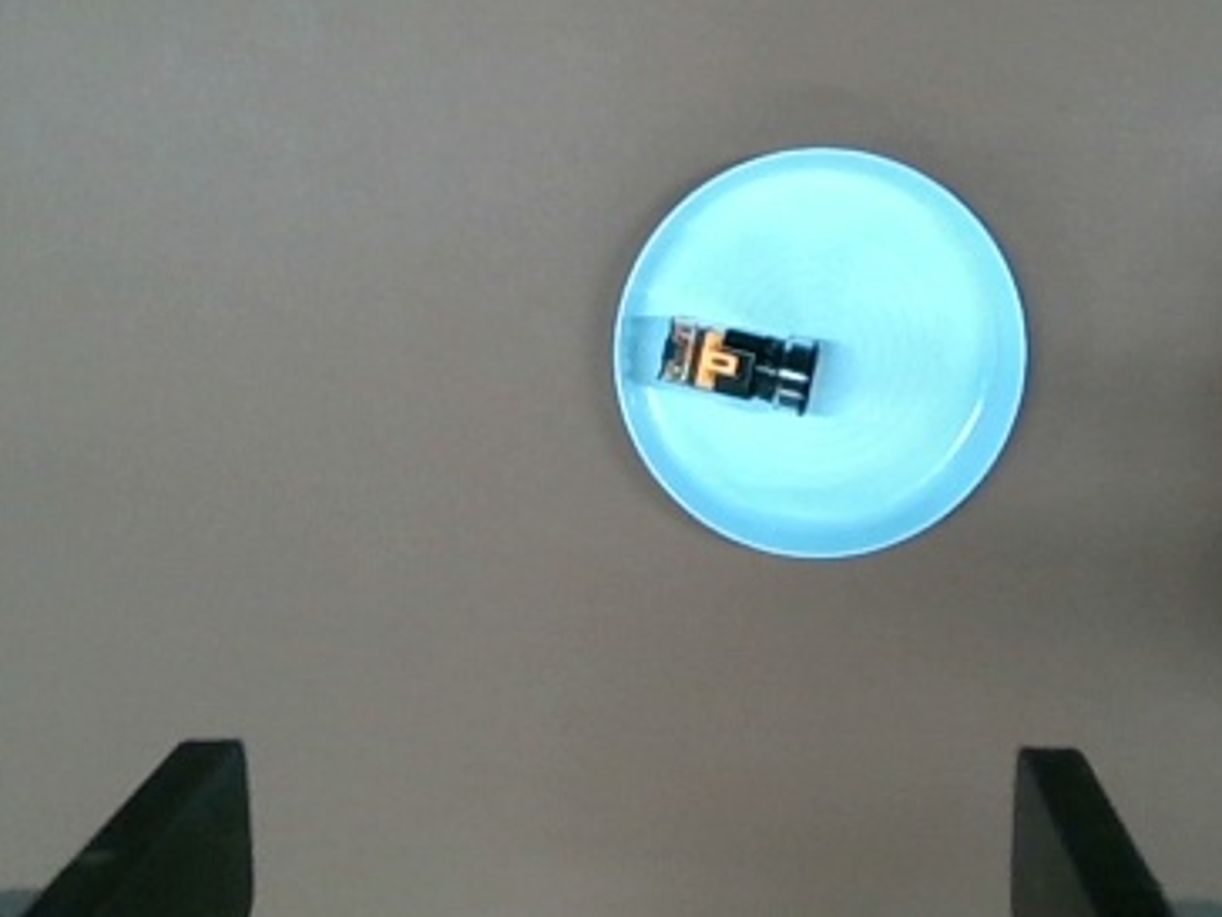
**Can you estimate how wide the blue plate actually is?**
0.186 m

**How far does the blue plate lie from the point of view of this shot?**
0.599 m

